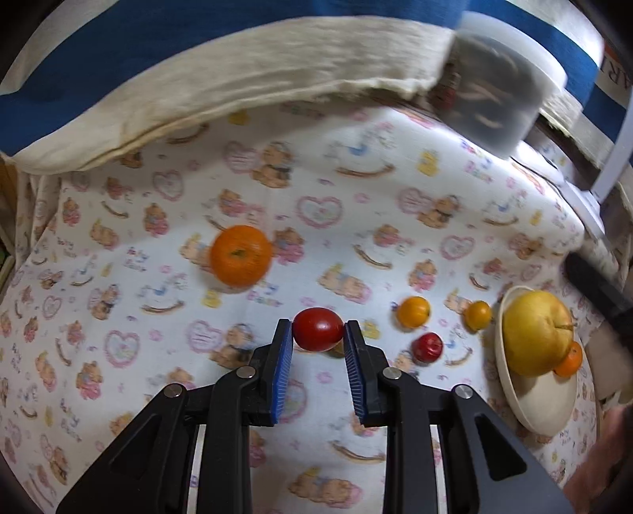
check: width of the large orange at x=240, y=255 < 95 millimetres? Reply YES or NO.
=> YES
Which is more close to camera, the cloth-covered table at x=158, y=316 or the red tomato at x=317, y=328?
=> the red tomato
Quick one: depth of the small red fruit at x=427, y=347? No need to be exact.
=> 166 millimetres
